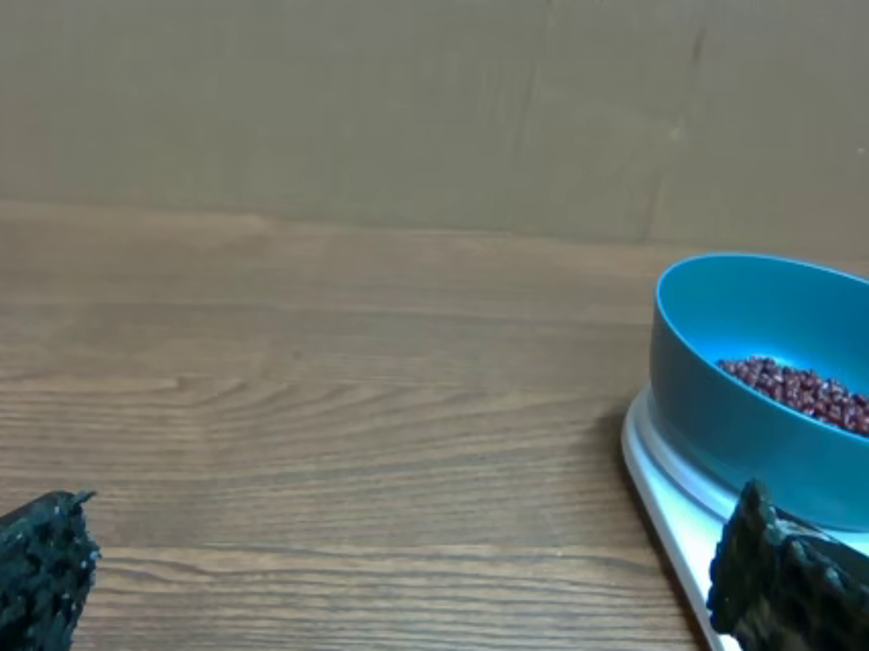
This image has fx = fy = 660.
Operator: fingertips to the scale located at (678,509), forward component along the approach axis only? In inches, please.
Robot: ~6.5 in
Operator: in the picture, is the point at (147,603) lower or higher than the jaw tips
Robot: lower
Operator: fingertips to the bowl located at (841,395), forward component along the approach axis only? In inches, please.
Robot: ~8.6 in
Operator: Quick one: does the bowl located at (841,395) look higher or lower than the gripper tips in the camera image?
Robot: higher
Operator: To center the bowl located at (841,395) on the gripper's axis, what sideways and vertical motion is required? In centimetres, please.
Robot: right 22.5 cm and down 12.8 cm
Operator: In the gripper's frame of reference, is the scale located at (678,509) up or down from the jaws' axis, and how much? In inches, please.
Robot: down 6.1 in
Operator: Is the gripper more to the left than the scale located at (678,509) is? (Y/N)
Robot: Y
